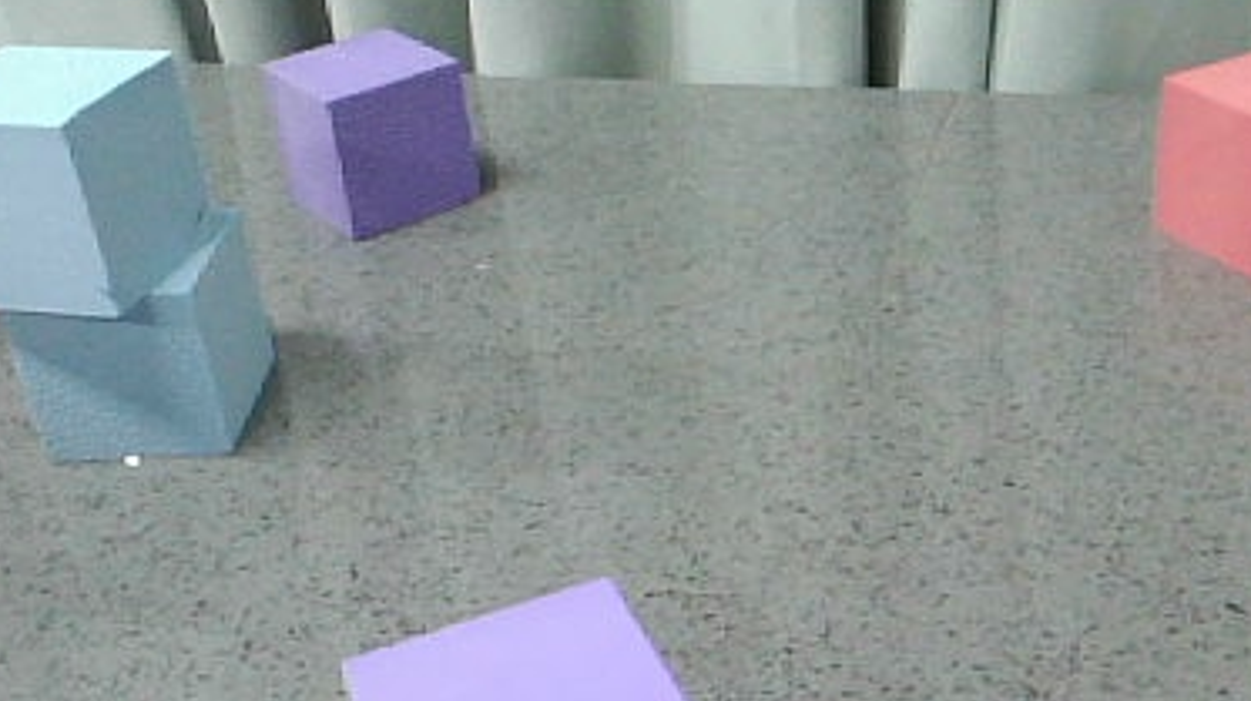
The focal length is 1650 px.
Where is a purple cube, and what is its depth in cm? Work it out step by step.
Position in the image: (377, 132)
Opposite edges: (356, 39), (396, 226)
Span in the image = sqrt((396 - 356)**2 + (226 - 39)**2) = 191 px
Real span ~ 7.8 cm
Depth = focal length * real span / span in the image = 1650 * 7.8 / 191 = 67.4 cm
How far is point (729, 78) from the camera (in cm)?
80.0
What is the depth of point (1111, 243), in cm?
61.8
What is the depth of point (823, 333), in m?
0.57
